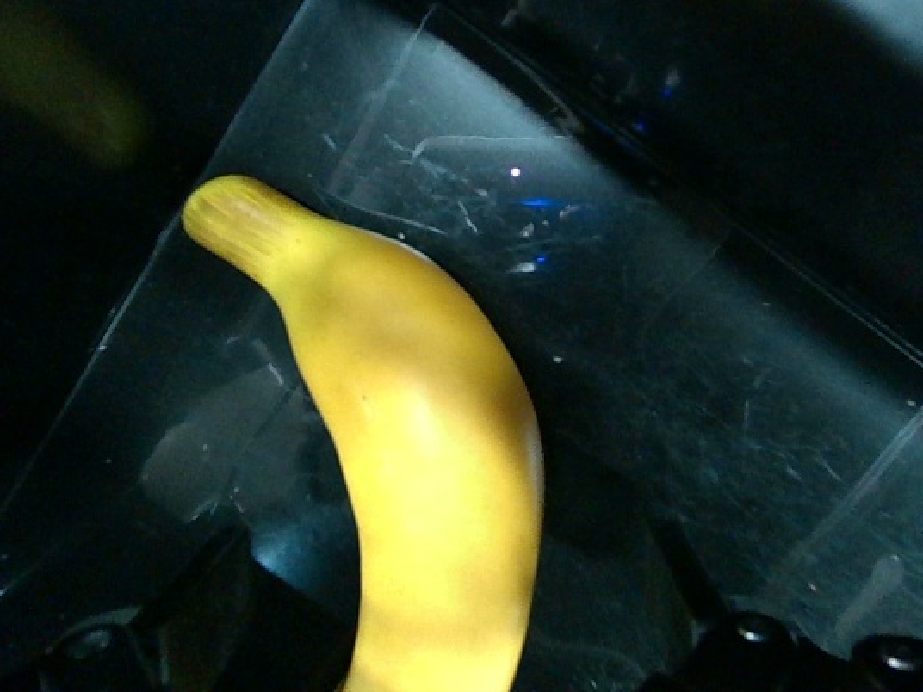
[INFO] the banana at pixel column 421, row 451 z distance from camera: 0.120 meters
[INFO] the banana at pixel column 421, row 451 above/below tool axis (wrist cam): Up 0.036 meters
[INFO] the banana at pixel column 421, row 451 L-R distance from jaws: Left 0.003 meters
